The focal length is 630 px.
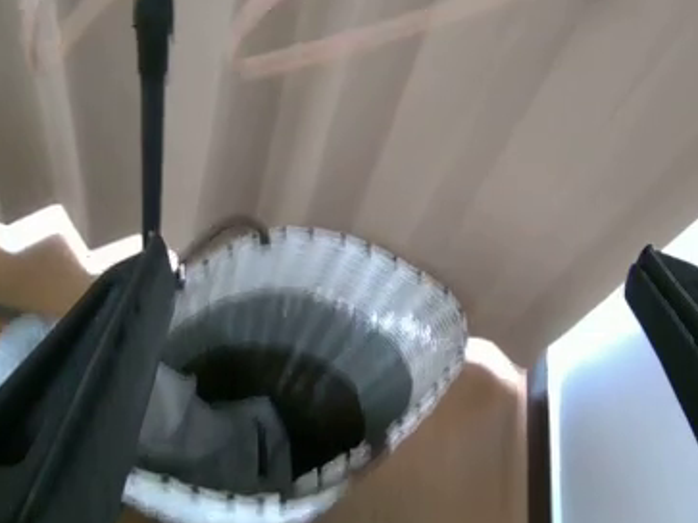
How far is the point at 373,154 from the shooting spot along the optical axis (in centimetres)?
99.6

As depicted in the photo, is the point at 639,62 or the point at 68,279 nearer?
the point at 639,62

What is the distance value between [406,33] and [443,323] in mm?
386

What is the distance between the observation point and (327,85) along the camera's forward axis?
0.89 m

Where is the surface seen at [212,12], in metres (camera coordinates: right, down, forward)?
(-0.166, -0.304, 0.794)

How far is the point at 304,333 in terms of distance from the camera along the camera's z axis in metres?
1.02

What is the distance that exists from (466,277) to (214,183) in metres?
0.51

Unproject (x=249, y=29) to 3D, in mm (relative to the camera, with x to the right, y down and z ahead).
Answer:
(-125, -291, 814)

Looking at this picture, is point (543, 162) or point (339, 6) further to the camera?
point (543, 162)

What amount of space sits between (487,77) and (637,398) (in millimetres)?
546

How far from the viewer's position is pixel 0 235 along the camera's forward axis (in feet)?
3.78

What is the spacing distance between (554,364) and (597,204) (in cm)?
37.6

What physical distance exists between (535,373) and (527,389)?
1.45 inches

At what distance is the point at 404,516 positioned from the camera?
3.552ft

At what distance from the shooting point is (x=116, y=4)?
2.612 feet

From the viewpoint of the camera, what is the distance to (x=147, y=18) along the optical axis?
490 mm

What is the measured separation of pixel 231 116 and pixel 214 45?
12.0cm

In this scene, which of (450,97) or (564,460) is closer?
(450,97)

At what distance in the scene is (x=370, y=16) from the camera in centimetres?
80.2

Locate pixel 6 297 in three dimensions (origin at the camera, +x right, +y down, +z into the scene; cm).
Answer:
(-59.0, 6.3, 109.3)

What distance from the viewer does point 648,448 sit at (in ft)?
2.98
